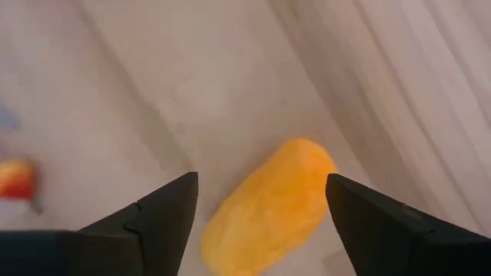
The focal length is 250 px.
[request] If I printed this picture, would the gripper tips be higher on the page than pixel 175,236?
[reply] yes
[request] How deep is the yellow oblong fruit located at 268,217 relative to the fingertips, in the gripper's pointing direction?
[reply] 0.025 m
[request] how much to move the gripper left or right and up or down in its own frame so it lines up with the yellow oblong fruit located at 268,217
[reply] right 0.004 m; down 0.038 m
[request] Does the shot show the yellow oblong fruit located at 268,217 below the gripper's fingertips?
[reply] yes
